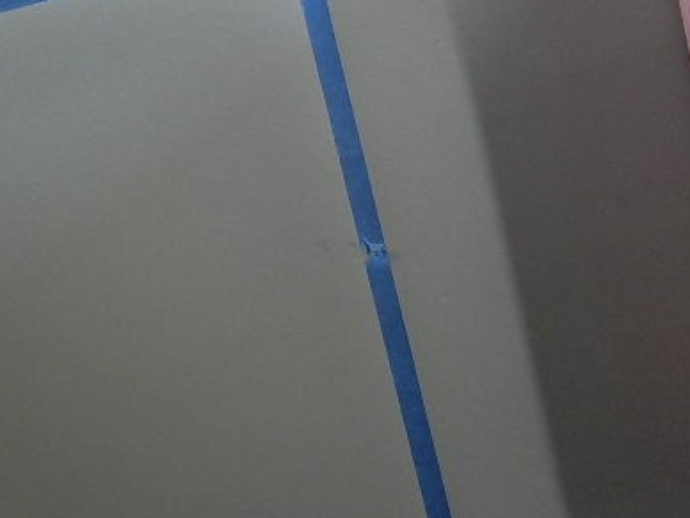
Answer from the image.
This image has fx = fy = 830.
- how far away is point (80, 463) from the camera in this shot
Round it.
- ~13 in.
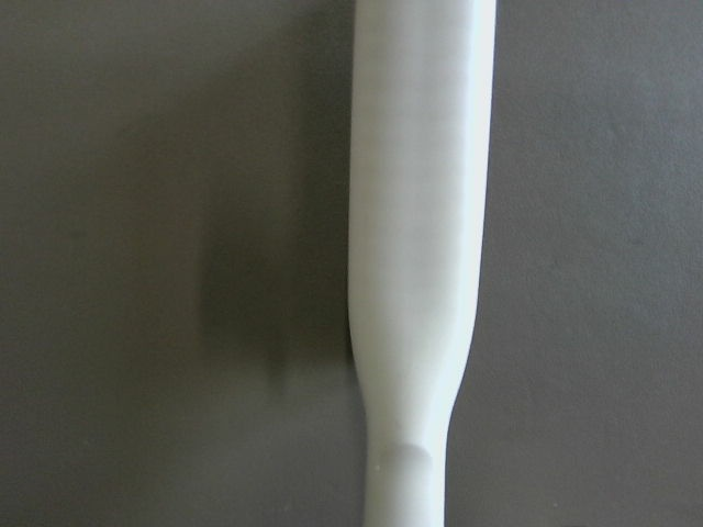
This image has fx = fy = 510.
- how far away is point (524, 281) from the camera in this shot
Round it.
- ~8 in.
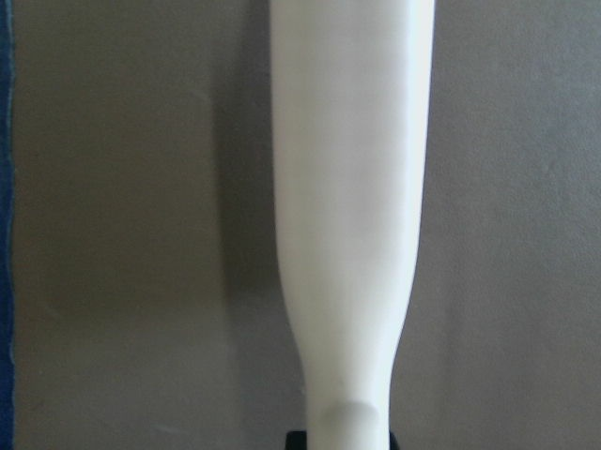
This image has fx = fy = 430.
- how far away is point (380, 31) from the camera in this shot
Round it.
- ~4 in.
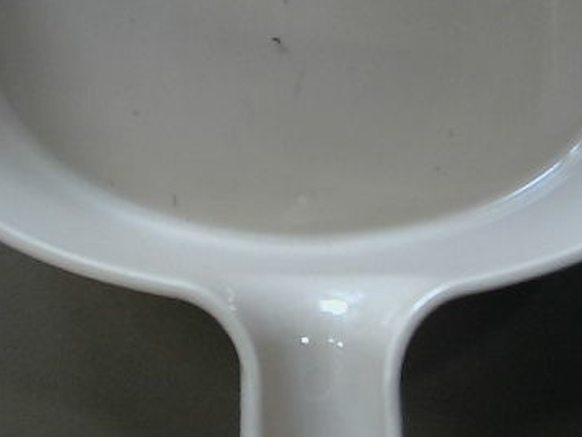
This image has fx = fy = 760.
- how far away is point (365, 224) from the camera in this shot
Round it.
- ~8 in.
